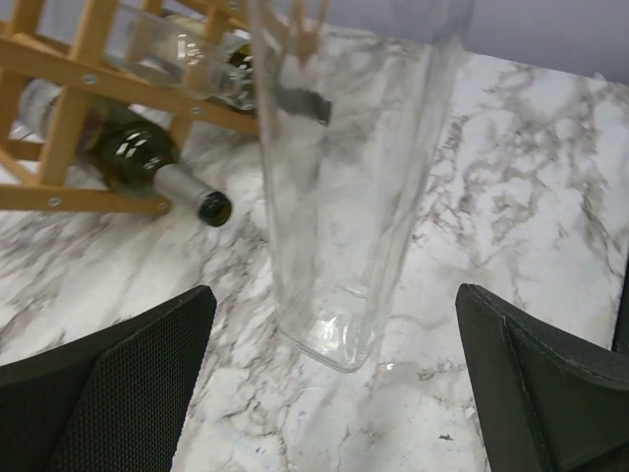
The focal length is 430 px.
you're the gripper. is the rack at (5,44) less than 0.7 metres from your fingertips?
yes
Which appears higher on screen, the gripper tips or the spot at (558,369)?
the gripper tips
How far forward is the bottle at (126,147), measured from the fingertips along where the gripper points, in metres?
0.216 metres
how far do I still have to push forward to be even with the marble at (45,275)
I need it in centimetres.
15.7 centimetres
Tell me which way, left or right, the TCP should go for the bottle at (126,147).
left
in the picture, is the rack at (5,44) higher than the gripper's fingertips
yes
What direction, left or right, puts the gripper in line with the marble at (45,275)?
left
